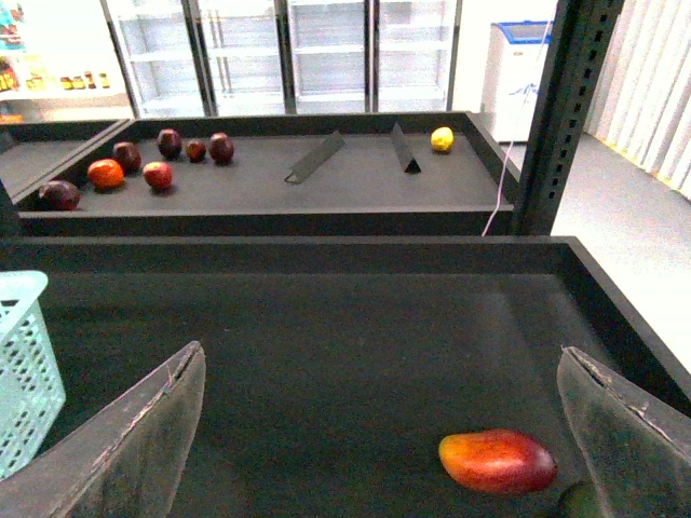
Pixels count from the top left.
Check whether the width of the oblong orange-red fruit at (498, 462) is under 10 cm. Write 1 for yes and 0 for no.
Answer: 1
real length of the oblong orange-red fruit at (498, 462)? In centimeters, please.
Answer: Estimated 12.1 cm.
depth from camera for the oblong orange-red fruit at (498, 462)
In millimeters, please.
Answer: The camera is 455 mm from the oblong orange-red fruit at (498, 462).
